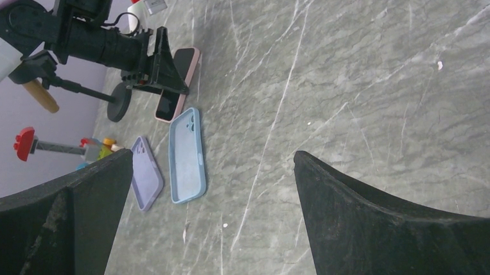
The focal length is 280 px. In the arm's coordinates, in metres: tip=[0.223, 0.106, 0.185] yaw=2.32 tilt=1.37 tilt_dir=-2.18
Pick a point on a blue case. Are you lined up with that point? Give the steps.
Blue case: at (186, 161)
Where the gripper would land if it went straight down: (353, 191)
Gap right in the image ≈ -0.258 m
Gap up in the image ≈ 0.077 m
Image right, in the arm's axes = (cos(yaw), sin(yaw)) = (cos(2.32), sin(2.32)) = (-0.681, 0.732)
Image up, in the arm's axes = (-sin(yaw), cos(yaw)) = (-0.732, -0.681)
Move = gap right × image right + gap up × image up = -0.258 × (-0.681, 0.732) + 0.077 × (-0.732, -0.681) = (0.119, -0.241) m
New position = tip + move = (0.223, 0.106) + (0.119, -0.241) = (0.342, -0.135) m
Length of the move = √(0.119² + (-0.241)²) = 0.269 m
Lined up (within 0.02 m)? 0.269 ≥ 0.02, so no
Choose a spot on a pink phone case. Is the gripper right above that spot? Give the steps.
Pink phone case: at (196, 59)
Where the gripper would land if it went straight down: (353, 191)
Gap right in the image ≈ -0.244 m
Gap up in the image ≈ 0.271 m
Image right, in the arm's axes = (cos(yaw), sin(yaw)) = (cos(2.32), sin(2.32)) = (-0.681, 0.732)
Image up, in the arm's axes = (-sin(yaw), cos(yaw)) = (-0.732, -0.681)
Move = gap right × image right + gap up × image up = -0.244 × (-0.681, 0.732) + 0.271 × (-0.732, -0.681) = (-0.032, -0.363) m
New position = tip + move = (0.223, 0.106) + (-0.032, -0.363) = (0.191, -0.257) m
Length of the move = √((-0.032)² + (-0.363)²) = 0.364 m
Lined up (within 0.02 m)? 0.364 ≥ 0.02, so no
